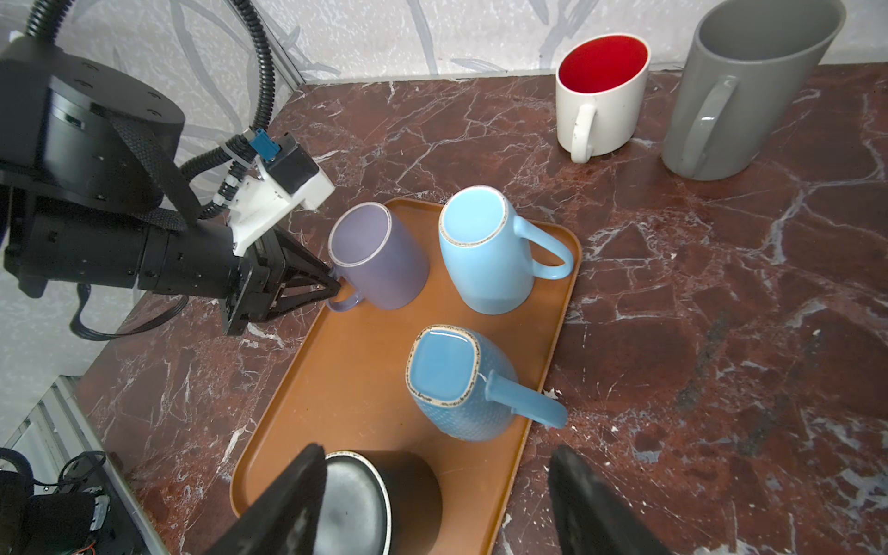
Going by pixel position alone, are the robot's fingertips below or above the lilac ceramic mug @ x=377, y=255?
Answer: In the photo, the robot's fingertips are below the lilac ceramic mug @ x=377, y=255.
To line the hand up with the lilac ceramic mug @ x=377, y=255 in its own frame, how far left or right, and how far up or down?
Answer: You'd move 5.0 centimetres left and 2.9 centimetres down.
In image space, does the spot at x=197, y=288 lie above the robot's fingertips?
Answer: Yes.
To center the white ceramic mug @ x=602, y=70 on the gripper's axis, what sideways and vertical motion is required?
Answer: Move 19.3 centimetres right and 12.6 centimetres up.
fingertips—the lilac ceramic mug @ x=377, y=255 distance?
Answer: 22.6 centimetres in a straight line.
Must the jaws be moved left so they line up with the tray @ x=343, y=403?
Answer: Yes.
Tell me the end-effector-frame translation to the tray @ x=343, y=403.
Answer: Shift 9.3 centimetres left, 17.6 centimetres down and 18.5 centimetres forward.
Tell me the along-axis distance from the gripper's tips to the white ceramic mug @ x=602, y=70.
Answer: I'd say 34.2 centimetres.
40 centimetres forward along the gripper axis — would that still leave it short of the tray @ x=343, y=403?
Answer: No.
